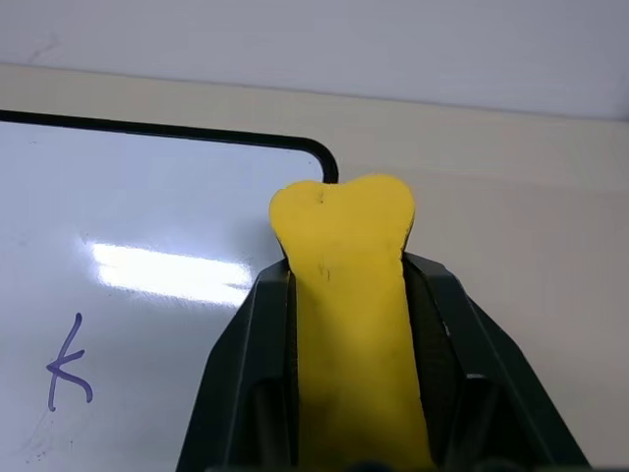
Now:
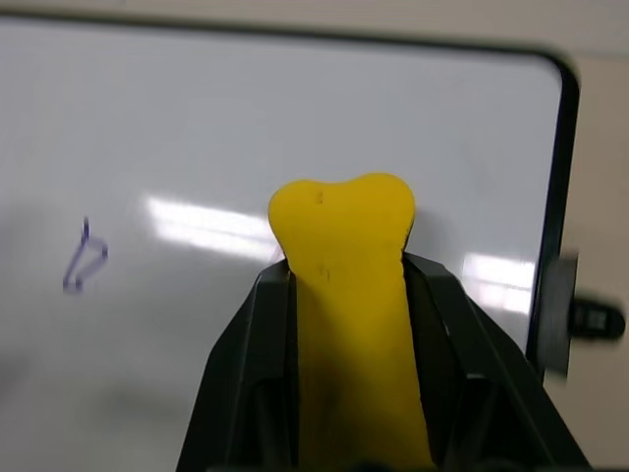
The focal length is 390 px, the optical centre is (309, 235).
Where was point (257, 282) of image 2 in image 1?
on the gripper
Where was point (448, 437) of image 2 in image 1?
on the gripper
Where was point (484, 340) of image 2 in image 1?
on the gripper
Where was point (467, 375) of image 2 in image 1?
on the gripper
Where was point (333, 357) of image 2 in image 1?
moved
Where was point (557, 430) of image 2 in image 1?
on the gripper
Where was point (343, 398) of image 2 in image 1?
moved
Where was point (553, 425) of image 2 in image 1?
on the gripper
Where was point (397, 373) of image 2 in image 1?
moved
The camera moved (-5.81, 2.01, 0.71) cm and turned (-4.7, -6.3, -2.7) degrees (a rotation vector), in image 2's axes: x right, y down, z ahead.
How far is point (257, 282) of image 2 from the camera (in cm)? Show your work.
In image 1: it moves with the camera, so can't triangulate
Estimated depth ≈ 8.8 cm
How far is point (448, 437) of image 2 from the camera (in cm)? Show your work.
In image 1: it moves with the camera, so can't triangulate
Estimated depth ≈ 6.8 cm
